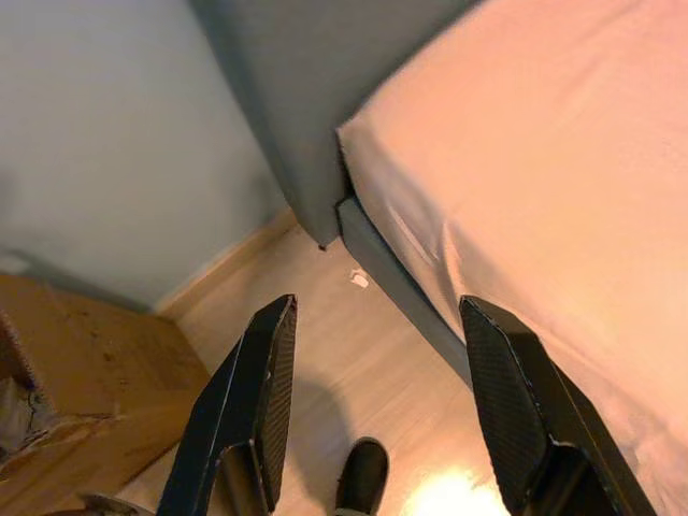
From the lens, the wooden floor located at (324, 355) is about 73.5 centimetres away.
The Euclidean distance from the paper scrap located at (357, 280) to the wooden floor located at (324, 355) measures 14.3 centimetres.
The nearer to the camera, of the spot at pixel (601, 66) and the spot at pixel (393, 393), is the spot at pixel (601, 66).
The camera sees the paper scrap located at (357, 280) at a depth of 77.9 centimetres.
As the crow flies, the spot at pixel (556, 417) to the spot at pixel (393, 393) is 66.5 centimetres.
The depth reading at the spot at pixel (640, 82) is 39.7 centimetres.
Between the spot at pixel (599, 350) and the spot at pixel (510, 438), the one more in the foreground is the spot at pixel (510, 438).
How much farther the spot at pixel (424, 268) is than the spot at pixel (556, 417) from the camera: 32.9 centimetres.
